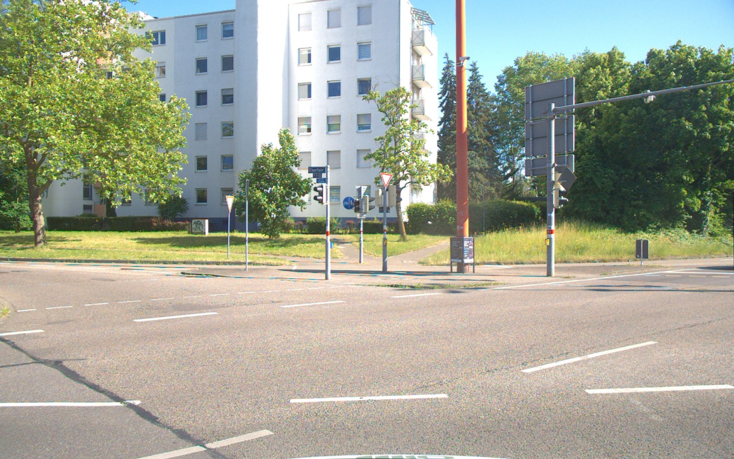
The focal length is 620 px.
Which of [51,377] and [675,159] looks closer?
[51,377]

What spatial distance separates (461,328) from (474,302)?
3620 millimetres

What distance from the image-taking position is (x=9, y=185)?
48.1 m

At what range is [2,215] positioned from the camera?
47483 millimetres

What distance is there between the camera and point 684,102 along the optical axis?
3879 centimetres

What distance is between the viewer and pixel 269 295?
49.4 ft

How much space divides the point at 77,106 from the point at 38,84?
85.2 inches

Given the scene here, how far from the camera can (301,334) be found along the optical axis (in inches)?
373

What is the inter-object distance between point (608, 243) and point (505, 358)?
30.5 m

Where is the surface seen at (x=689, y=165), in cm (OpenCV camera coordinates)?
(2023, -368, 3949)

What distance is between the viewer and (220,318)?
11.3 metres

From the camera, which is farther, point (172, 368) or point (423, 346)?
point (423, 346)

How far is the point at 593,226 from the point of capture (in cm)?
3937

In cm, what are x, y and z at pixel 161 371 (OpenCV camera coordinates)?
(-243, 160, 711)

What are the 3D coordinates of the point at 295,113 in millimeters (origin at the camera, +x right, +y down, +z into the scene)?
(-6546, -9043, 52012)

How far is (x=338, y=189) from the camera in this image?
167 ft

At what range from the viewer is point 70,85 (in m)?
35.0

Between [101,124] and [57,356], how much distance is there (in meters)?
31.8

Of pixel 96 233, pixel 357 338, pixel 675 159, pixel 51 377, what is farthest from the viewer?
pixel 96 233

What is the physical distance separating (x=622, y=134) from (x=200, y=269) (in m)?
31.1

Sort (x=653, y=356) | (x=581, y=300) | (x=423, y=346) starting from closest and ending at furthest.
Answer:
(x=653, y=356), (x=423, y=346), (x=581, y=300)

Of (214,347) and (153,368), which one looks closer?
(153,368)

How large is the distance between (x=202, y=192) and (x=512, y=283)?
4599 cm
